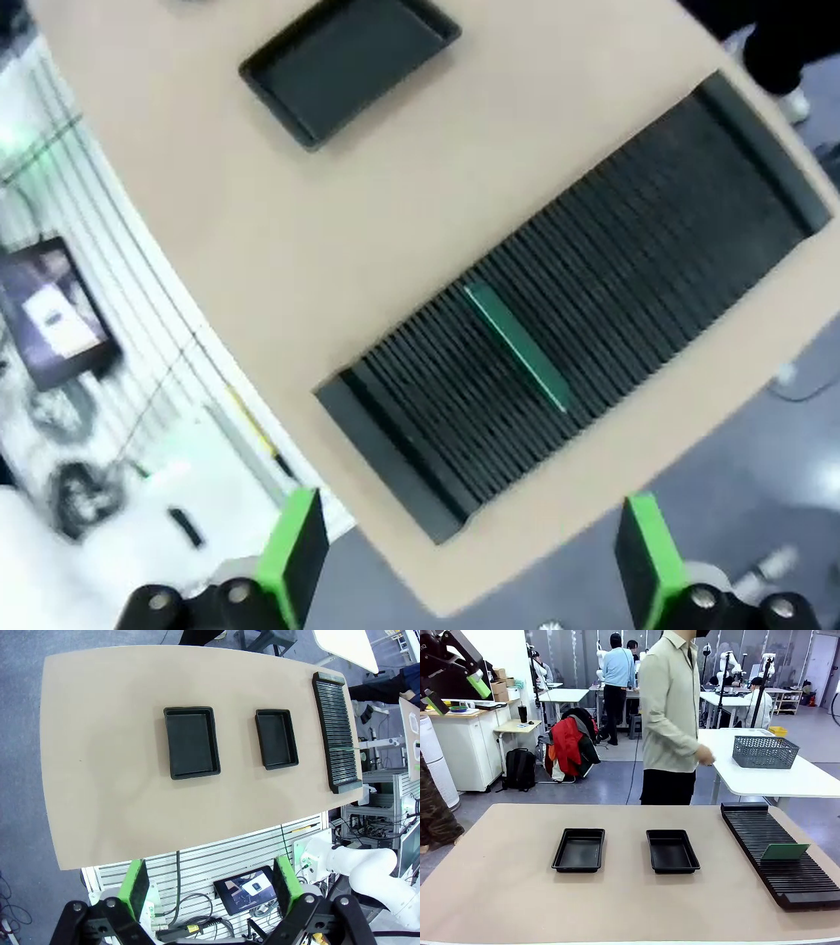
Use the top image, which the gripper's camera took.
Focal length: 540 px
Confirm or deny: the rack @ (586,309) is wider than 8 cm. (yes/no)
yes
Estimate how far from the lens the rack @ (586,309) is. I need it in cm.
46.7 cm
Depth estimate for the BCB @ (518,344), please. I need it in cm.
44.7 cm
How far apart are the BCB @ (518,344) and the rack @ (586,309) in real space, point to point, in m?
0.072 m
